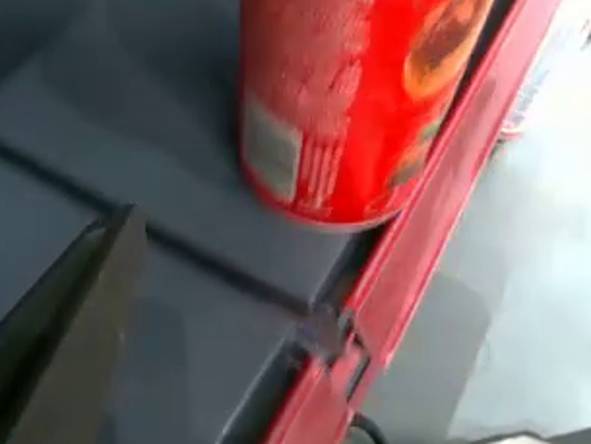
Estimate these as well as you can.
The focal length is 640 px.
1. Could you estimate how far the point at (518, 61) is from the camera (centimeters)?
29.8
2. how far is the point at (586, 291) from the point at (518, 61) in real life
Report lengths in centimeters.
110.3
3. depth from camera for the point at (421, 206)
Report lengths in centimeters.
23.7
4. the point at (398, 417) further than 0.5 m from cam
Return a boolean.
true
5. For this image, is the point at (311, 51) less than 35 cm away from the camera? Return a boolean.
true
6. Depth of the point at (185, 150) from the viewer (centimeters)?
23.5
